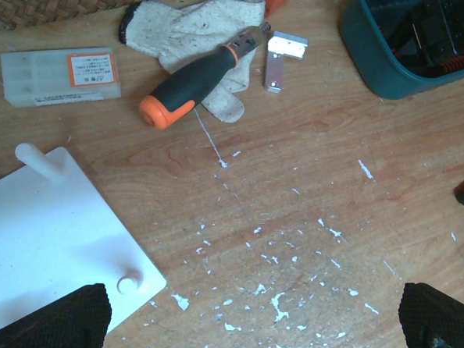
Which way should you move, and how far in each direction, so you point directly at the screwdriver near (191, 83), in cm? 6.1 left, then 3.8 up
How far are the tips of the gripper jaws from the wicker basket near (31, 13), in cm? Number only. 35.0
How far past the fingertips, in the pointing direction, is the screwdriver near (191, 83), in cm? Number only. 23.8
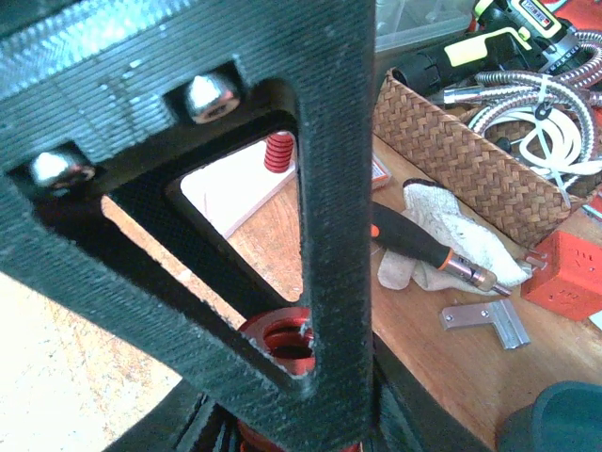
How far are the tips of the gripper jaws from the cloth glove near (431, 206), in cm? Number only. 37.4
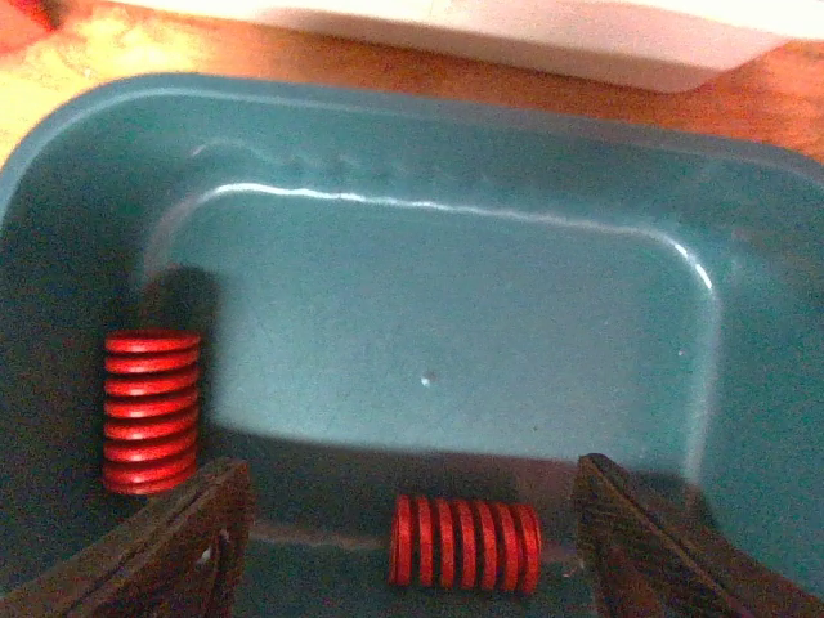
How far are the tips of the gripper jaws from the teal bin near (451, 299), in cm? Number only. 10.3
